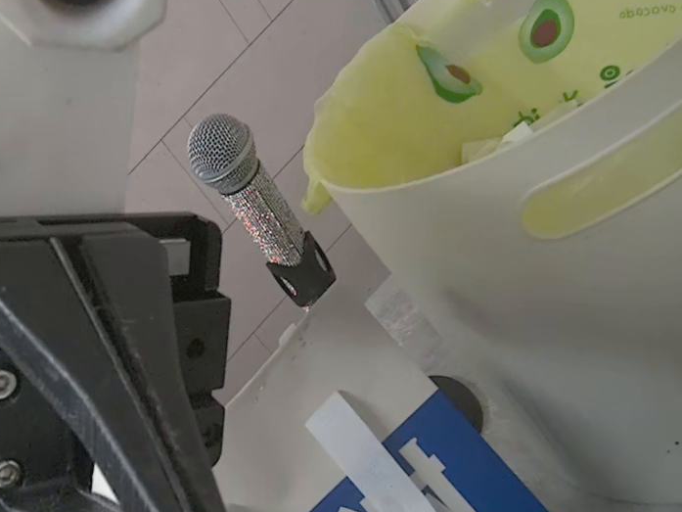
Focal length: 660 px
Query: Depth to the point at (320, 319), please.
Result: The point at (320, 319) sits about 37.7 cm away.
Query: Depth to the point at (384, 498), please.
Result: The point at (384, 498) sits about 36.7 cm away.
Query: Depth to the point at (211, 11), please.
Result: The point at (211, 11) sits about 77.9 cm away.
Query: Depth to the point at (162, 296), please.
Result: The point at (162, 296) sits about 14.3 cm away.
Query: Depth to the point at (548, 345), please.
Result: The point at (548, 345) sits about 41.5 cm away.
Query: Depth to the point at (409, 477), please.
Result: The point at (409, 477) sits about 36.7 cm away.
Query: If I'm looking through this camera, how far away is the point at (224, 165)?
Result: Depth: 49.1 cm.
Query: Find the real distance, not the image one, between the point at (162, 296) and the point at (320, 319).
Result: 23.7 cm or so.
